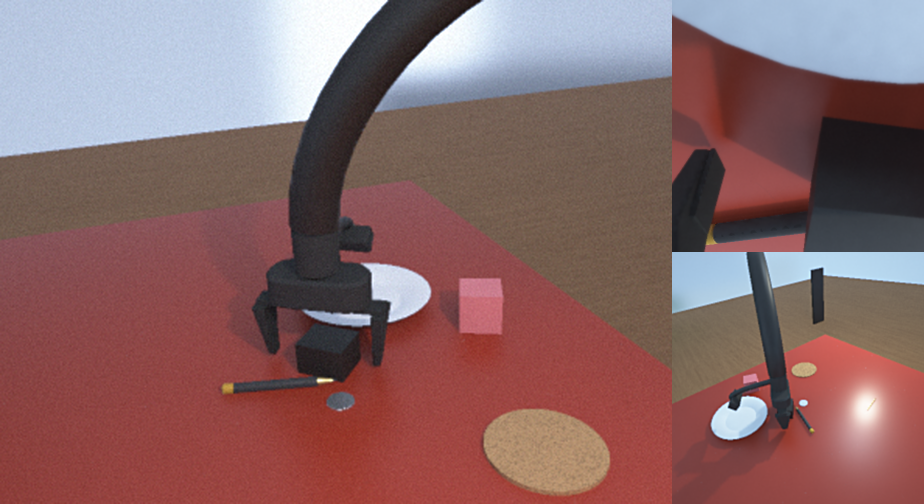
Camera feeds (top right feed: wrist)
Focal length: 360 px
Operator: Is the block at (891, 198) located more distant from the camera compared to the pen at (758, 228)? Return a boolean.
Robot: False
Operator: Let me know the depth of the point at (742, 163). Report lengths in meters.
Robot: Somewhere near 0.14 meters.
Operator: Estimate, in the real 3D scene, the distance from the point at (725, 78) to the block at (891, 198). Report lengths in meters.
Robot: Best guess: 0.06 meters.
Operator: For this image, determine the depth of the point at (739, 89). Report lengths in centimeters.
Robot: Somewhere near 11 centimeters.
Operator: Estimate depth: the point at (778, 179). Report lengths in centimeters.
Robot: About 15 centimeters.
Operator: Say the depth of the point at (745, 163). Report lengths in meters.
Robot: I'd say 0.14 meters.
